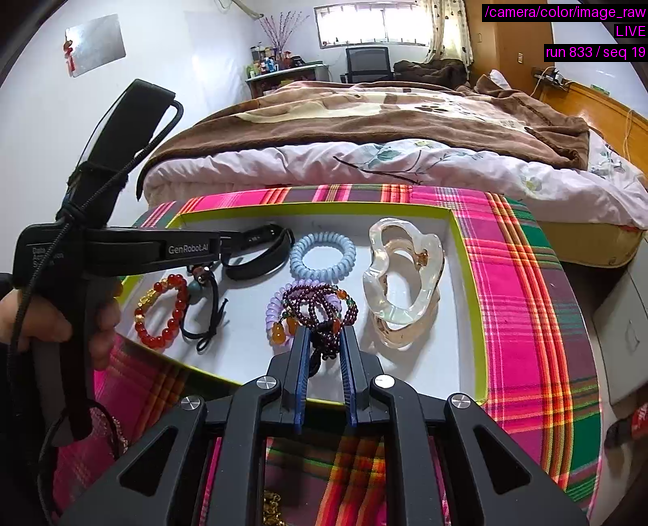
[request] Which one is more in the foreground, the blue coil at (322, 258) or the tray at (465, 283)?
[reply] It looks like the tray is nearer.
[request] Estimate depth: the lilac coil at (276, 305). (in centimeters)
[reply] Estimated at 16.2 cm.
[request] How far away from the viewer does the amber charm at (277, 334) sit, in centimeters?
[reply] Estimated at 13.9 cm.
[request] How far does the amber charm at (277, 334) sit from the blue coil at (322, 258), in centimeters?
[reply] Estimated: 8.6 cm.
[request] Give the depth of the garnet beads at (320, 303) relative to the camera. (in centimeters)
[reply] The camera is 14.4 cm from the garnet beads at (320, 303).
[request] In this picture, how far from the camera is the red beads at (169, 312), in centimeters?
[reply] It's roughly 19.0 cm from the lens.
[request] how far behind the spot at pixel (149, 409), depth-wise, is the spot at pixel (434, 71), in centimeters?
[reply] Just about 137.5 cm.
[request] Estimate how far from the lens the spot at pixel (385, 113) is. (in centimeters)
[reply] Its depth is about 67.4 cm.
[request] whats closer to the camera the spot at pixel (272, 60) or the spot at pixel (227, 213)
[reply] Going with the spot at pixel (227, 213).
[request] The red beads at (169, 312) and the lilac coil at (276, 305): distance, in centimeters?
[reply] Just about 10.9 cm.
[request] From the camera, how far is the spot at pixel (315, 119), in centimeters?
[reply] I'd say 71.6 cm.
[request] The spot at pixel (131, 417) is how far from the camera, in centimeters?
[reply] The spot at pixel (131, 417) sits about 12.5 cm away.
